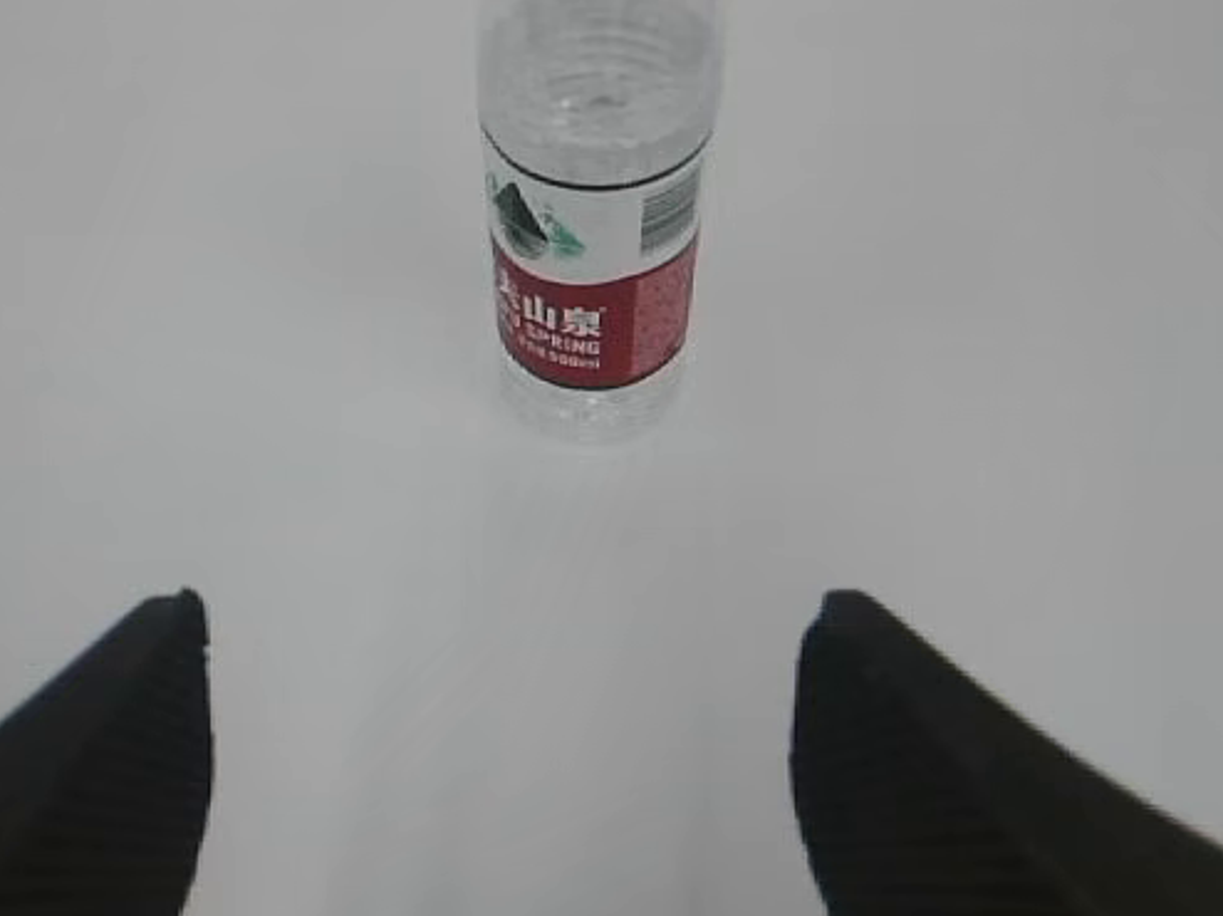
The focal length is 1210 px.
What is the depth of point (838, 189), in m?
0.471
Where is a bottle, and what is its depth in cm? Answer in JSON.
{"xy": [597, 139], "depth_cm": 29.8}
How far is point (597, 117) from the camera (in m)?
0.295
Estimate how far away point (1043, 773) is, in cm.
8.3
